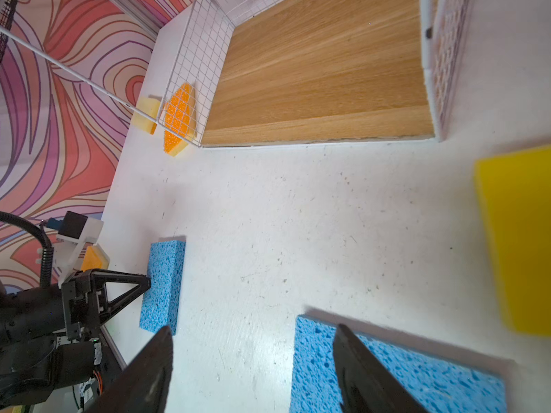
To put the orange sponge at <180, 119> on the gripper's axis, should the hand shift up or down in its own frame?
up
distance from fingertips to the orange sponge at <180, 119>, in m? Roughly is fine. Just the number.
0.38
